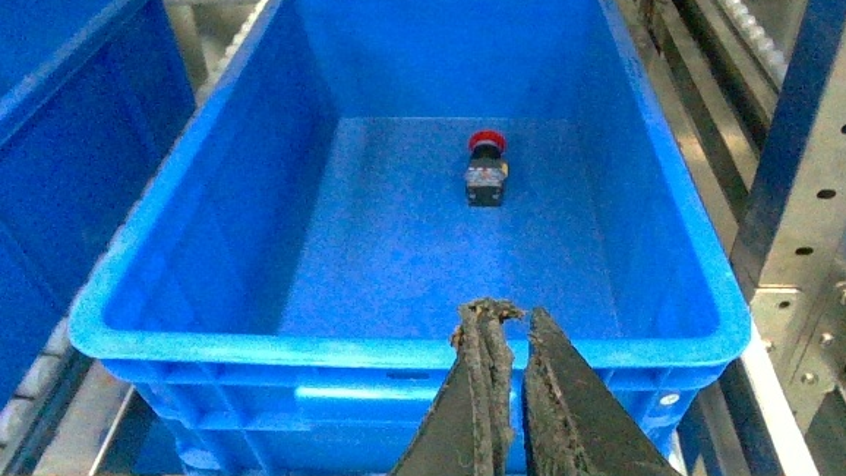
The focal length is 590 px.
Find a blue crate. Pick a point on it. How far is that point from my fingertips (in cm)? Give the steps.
Where the fingertips would meet: pixel (514, 326), depth: about 10.0 cm
Blue crate: pixel (274, 298), depth: about 50.0 cm
Ahead = object depth - fingertip depth = 50.0 - 10.0 = 40.0 cm
Right of the fingertips: about -17.5 cm
Down from the fingertips: about 6.5 cm
Distance = sqrt(ahead^2 + right^2 + down^2) = sqrt(40.0^2 + (-17.5)^2 + 6.5^2) = 44.1 cm
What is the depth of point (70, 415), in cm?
40.8
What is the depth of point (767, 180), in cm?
41.1
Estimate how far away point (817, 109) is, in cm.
34.2
